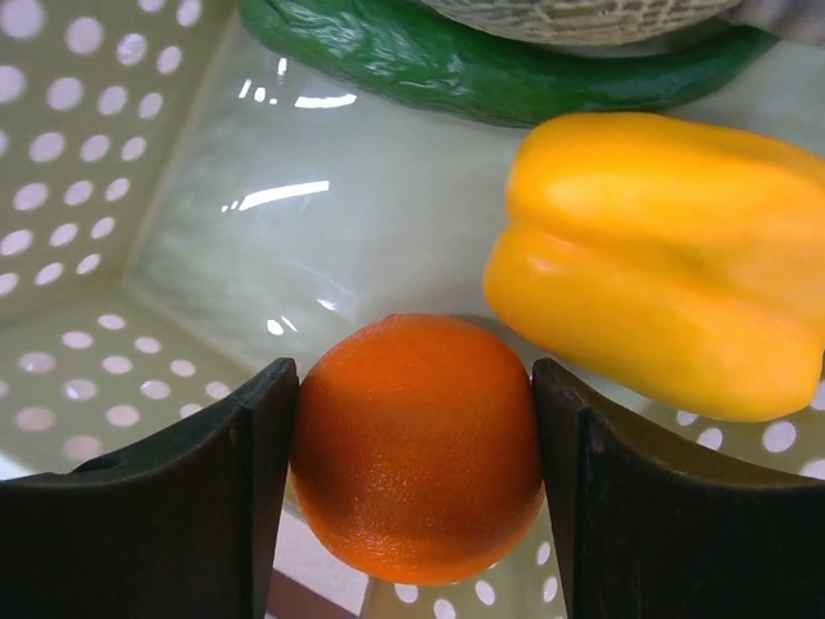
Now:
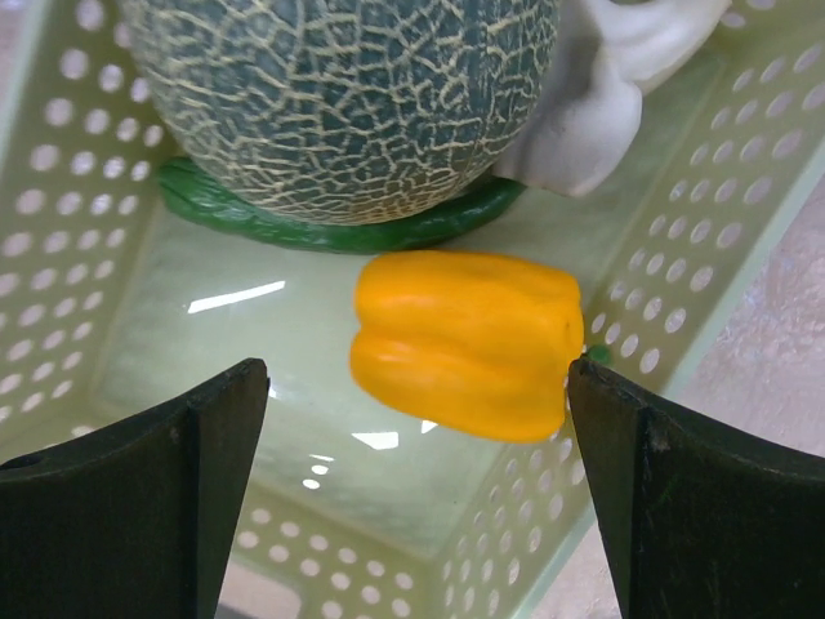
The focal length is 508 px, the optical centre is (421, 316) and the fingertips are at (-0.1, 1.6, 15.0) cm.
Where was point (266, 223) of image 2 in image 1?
[385, 55]
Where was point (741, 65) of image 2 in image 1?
out of view
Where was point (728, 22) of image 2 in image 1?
out of view
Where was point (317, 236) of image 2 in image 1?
[458, 83]
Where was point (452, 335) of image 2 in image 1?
[677, 248]
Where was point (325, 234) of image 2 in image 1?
[471, 79]
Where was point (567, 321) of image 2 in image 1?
out of view
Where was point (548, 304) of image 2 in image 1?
out of view
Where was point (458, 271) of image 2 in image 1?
[703, 145]
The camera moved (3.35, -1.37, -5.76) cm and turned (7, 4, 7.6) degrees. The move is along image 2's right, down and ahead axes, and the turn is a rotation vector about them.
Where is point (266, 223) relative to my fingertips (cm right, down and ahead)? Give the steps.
Same point in image 1: (385, 55)
Lens distortion: small
Without the rotation = (385, 55) rotated by (-7, -4, -7.6) degrees = (323, 136)
Parallax in y = 136 − 223 = -87 px
Pixels from centre = 136 − 316 = -180 px
Depth = (focal length × move down − pixels from centre × move ahead) ÷ parallax = (508 × (-1.37) − (-180) × (-5.76)) ÷ (-87) = (-695.96 − 1036.8) ÷ (-87) = -1732.76 ÷ (-87) = 19.9 cm
Right of the camera = (x − centre x) × depth ÷ focal length = (266 − 421) × 19.9 ÷ 508 = -6.1 cm
Down from the camera = (y − centre y) × depth ÷ focal length = (223 − 316) × 19.9 ÷ 508 = -3.6 cm
From the fingertips = (right, down, depth) − fingertips = (-6.1, -3.6, 19.9) − (-0.1, 1.6, 15.0) = (-6.0, -5.2, 4.9) cm
Between the fingers? no
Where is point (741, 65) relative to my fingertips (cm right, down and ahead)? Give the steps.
Same point in image 1: out of view, so can't triangulate
Depth ≈ 18.5 cm
Right of the camera ≈ 11.9 cm
Down from the camera ≈ -9.3 cm
From the fingertips = (right, down, depth) − fingertips = (11.9, -9.3, 18.5) − (-0.1, 1.6, 15.0) = (12.0, -10.9, 3.5) cm
Between the fingers? no
